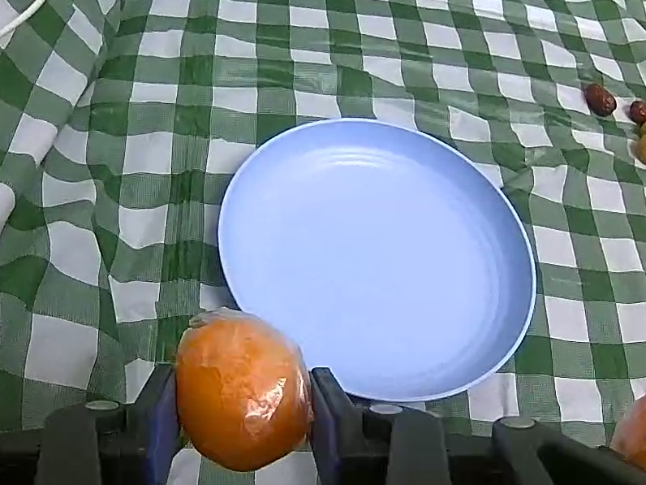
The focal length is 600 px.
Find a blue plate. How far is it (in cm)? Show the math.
Location: (366, 239)
Edge pixels: (256, 150), (504, 362)
Apparent size = sqrt((504 - 256)^2 + (362 - 150)^2) = 326 px
True size ≈ 20.0 cm
Depth = focal length * true size / apparent size = 600 * 20.0 / 326 = 36.8 cm
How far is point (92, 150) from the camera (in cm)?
39.4
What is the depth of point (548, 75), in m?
0.497
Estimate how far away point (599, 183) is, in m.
0.429
